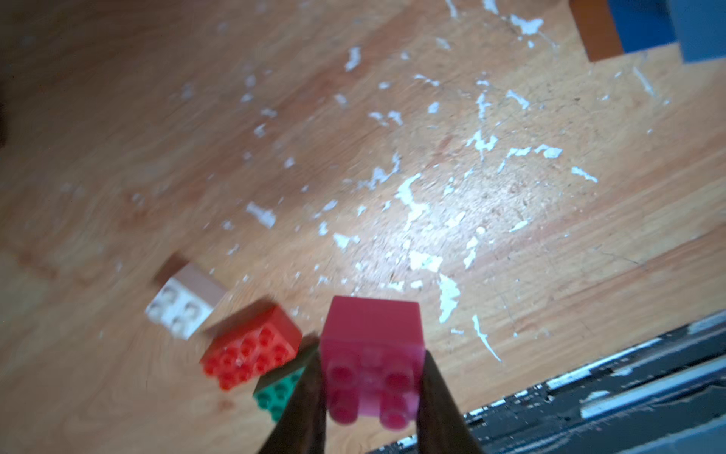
Getting the fingertips onto the pink brick at x=371, y=354 requires moving 1 mm right, 16 mm up and 8 mm back.
The remaining forward travel before the fingers are even with the green brick at x=278, y=392 is 52 mm.
Aligning the TCP with the red brick at x=252, y=349 requires a shift to the left.
Projected onto the approach axis, the distance from the fingertips to the white brick at x=180, y=306 comes to 59 mm.
